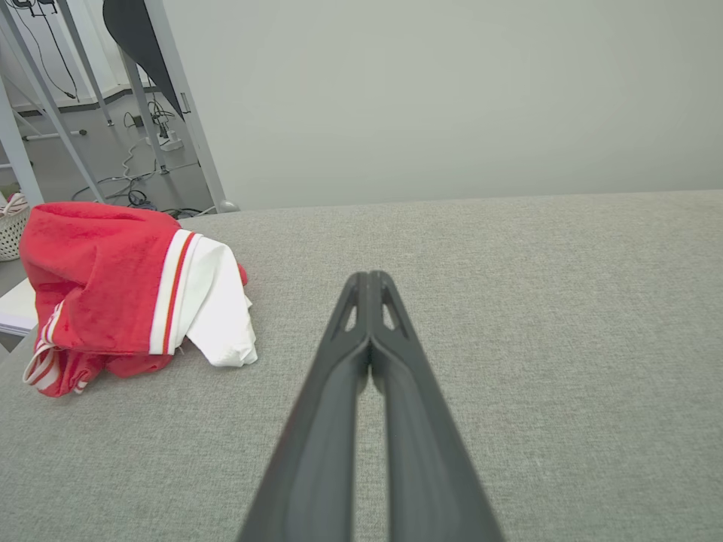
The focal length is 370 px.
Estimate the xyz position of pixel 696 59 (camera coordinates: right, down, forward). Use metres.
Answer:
(0.489, -0.309, 0.511)

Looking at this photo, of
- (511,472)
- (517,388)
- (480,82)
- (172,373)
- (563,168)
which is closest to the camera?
(511,472)

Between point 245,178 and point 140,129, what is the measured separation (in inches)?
71.30

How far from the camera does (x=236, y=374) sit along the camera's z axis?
0.265 m

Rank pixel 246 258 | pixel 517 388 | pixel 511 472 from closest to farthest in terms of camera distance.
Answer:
pixel 511 472, pixel 517 388, pixel 246 258

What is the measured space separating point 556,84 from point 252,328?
0.567m

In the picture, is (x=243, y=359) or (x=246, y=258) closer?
(x=243, y=359)

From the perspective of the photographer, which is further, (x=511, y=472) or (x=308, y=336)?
(x=308, y=336)

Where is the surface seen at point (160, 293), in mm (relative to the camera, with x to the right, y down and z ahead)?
(-143, 16, 259)

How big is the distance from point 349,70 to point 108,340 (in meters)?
0.503

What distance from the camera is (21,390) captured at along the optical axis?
0.912 feet

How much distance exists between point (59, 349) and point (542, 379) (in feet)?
1.089

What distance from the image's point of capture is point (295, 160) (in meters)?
0.667

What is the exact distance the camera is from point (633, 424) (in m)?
0.217

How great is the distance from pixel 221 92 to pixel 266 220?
0.306m

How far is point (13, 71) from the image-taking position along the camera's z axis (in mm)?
2088

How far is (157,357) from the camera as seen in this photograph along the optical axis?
26.6 centimetres

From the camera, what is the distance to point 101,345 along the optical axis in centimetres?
23.8

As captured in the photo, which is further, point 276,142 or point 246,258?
point 276,142

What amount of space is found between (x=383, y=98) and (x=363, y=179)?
5.80 inches

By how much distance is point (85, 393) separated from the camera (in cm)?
26.5

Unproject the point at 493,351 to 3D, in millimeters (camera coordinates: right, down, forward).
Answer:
(93, 56, 262)

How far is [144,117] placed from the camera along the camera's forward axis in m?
1.362
